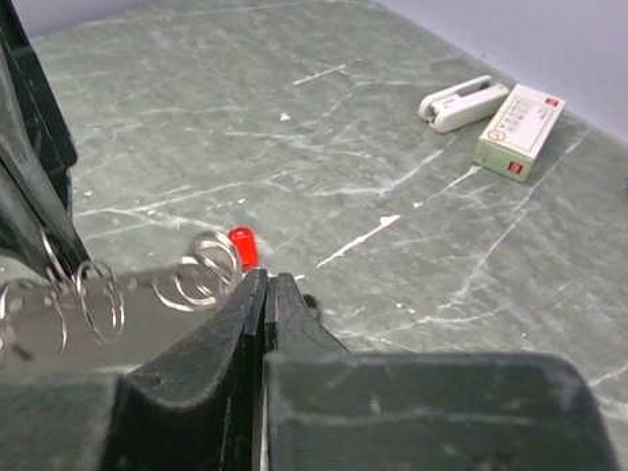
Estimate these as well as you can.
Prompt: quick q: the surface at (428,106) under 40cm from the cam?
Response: no

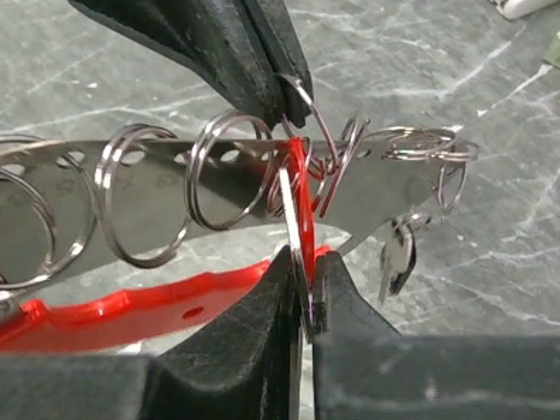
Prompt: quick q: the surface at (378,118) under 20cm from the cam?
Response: no

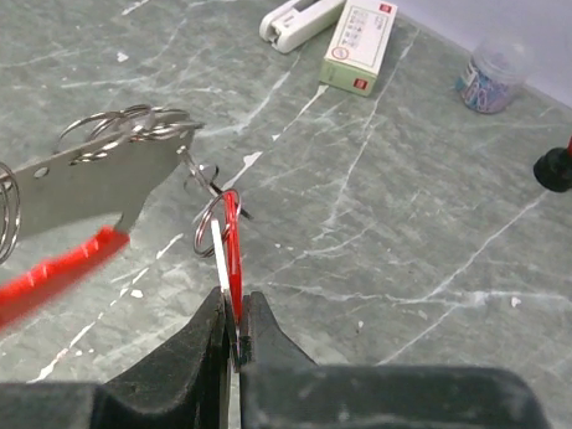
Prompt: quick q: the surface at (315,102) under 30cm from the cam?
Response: no

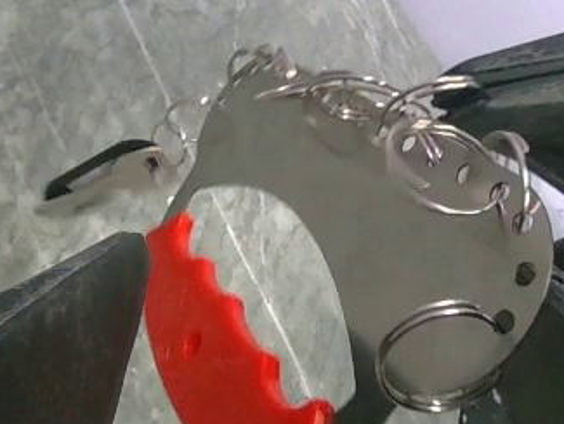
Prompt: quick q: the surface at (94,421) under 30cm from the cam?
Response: yes

